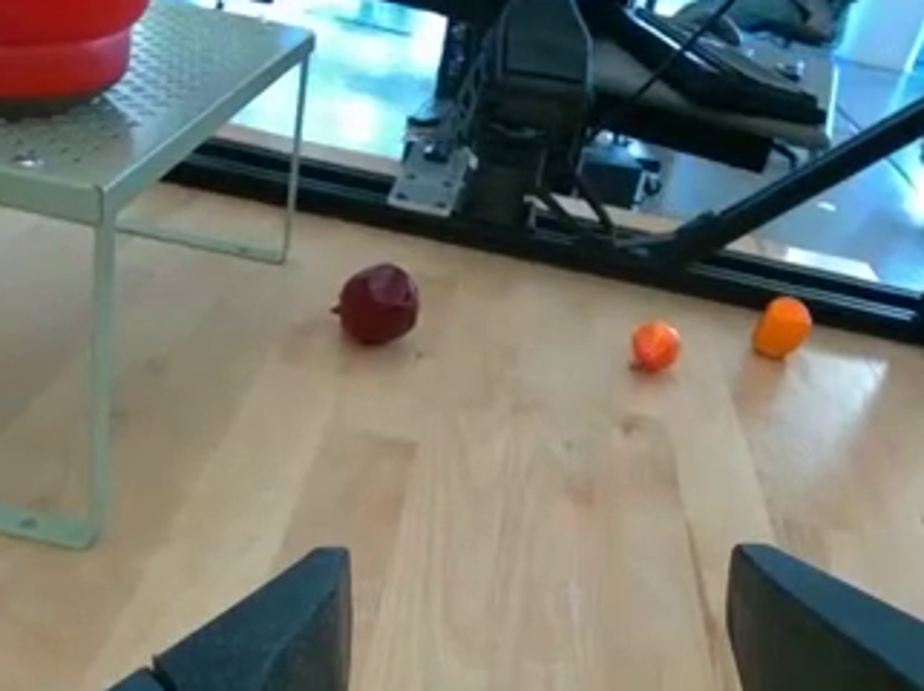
- Approach-axis distance from fingertips to the dark red ball, please. I need it in cm.
- 43.0 cm
- How much lateral travel brings the tool tip in line with the dark red ball? I need it in cm.
- left 5.2 cm
